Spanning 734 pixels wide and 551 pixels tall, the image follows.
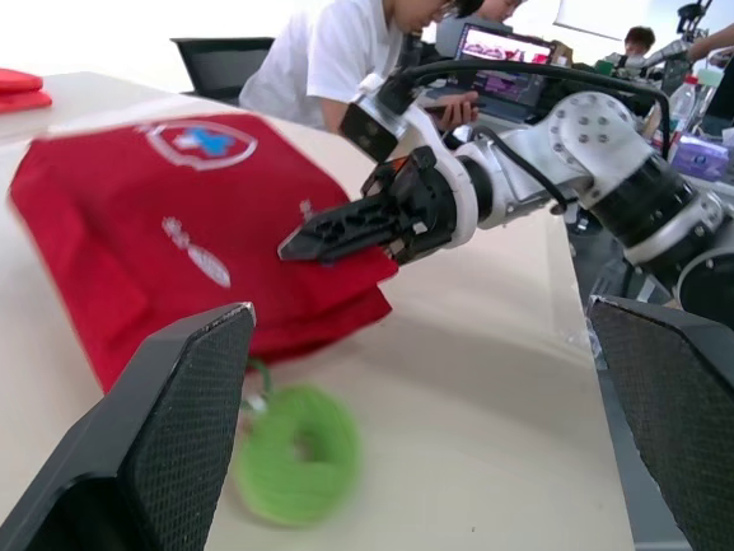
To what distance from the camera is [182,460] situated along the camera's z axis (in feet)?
0.227

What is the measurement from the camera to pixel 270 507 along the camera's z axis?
0.719 ft

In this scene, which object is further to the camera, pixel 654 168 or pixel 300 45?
pixel 300 45

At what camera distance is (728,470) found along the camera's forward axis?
2.51 inches

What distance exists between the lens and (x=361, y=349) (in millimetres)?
324

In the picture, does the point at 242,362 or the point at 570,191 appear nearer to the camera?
the point at 242,362

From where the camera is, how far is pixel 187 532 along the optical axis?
7.0 centimetres

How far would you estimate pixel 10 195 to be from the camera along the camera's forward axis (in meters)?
0.300

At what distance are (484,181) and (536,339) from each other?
129mm

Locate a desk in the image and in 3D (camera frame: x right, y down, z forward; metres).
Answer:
(484, 331), at (0.086, 0.041, 0.367)

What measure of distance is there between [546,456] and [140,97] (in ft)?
2.465

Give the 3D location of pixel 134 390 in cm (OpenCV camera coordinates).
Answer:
(-3.1, 1.5, 6.7)

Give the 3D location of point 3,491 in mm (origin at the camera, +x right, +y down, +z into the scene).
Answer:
(-146, 87, 203)

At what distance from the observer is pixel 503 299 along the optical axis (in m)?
0.414

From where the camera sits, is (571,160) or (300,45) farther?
(300,45)

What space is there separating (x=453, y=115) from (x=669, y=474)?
43.13 inches

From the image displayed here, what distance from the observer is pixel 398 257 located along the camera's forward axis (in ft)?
1.055

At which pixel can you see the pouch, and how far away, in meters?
[183, 236], 0.286 meters

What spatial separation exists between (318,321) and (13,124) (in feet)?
1.678

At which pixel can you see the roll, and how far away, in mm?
(297, 453), 244 mm
